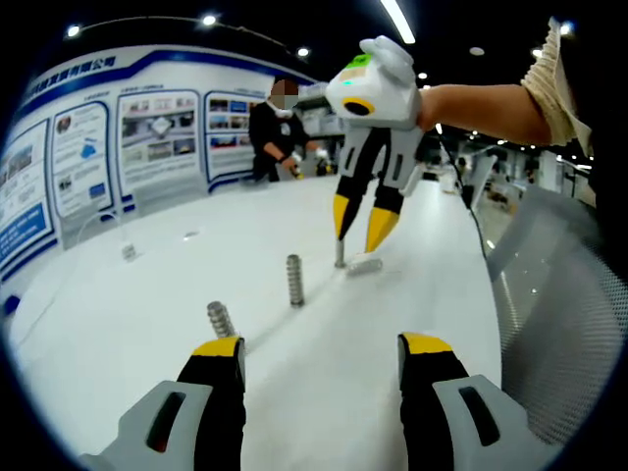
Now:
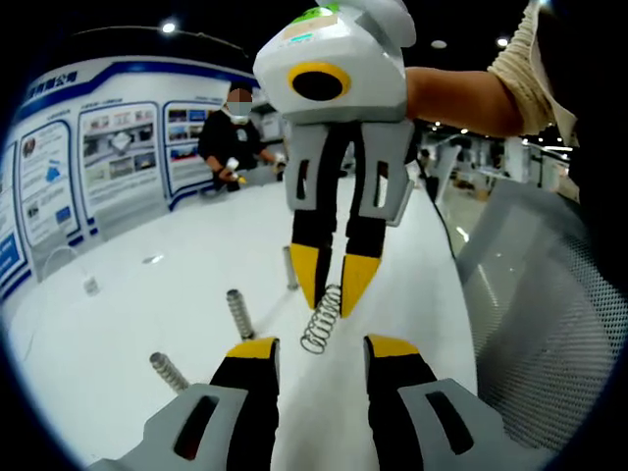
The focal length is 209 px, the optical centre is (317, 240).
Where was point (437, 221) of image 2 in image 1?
[470, 225]
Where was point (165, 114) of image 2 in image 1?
[206, 103]
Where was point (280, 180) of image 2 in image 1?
[321, 174]
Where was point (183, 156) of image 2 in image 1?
[222, 144]
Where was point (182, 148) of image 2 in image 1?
[222, 137]
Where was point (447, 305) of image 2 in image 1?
[477, 296]
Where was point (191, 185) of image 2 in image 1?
[230, 174]
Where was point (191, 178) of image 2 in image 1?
[231, 166]
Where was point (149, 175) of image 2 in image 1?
[188, 160]
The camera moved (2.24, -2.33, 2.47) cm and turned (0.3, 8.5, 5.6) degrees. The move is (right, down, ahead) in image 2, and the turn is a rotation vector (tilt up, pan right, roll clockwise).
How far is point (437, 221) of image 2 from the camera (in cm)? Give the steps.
In image 1: (470, 225)
Lens distortion: too large to triangulate
Depth by eye ≈ 47.1 cm
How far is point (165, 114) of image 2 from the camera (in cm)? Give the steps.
In image 1: (206, 103)
Lens distortion: too large to triangulate
Depth by eye ≈ 144.2 cm
